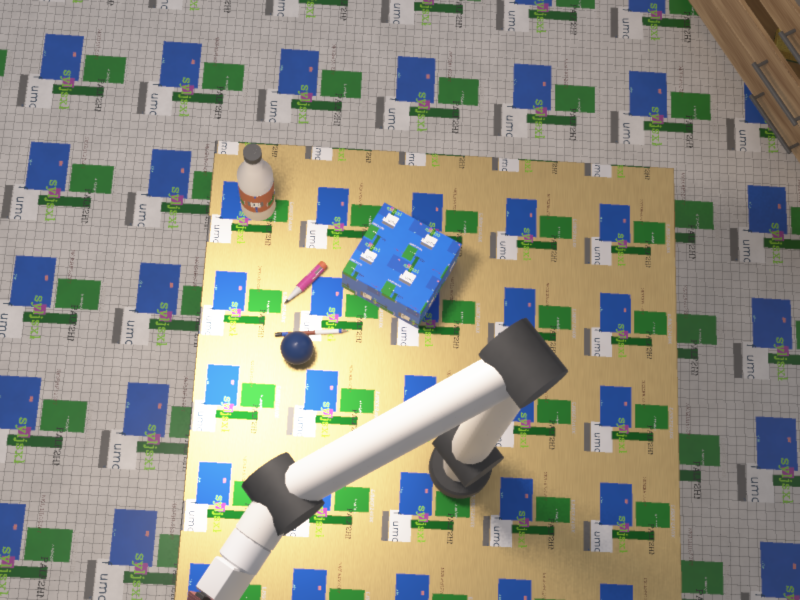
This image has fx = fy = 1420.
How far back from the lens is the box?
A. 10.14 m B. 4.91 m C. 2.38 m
C.
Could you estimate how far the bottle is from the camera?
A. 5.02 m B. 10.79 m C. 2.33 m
C.
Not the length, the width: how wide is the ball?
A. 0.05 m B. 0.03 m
A.
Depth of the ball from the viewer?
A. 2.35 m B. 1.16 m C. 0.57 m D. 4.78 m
A.
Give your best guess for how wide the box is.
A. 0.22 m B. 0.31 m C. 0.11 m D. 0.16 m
D.
